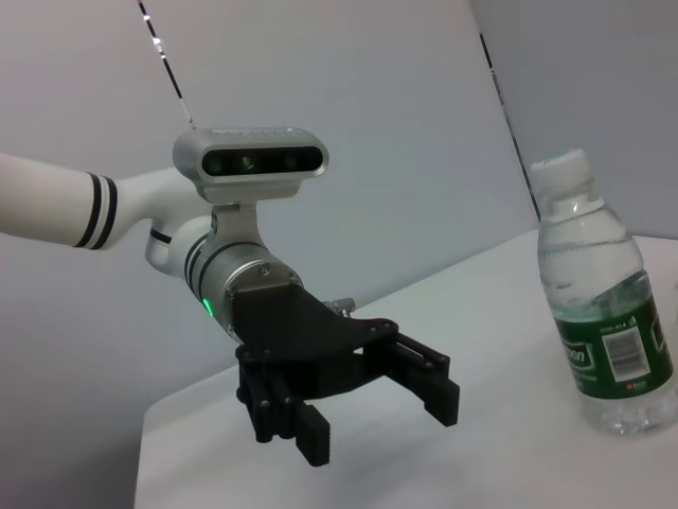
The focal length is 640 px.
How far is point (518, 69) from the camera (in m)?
0.83
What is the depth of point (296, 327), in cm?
32.7
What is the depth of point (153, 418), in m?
0.77
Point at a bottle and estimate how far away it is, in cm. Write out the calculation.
Pixel: (594, 276)
Endpoints: (557, 156), (641, 433)
Span in pixels = √((641 − 557)² + (433 − 156)²) = 289 px
Actual span ≈ 18.0 cm
Depth = focal length × actual span ÷ span in pixels = 640 × 18.0 ÷ 289 = 39.9 cm
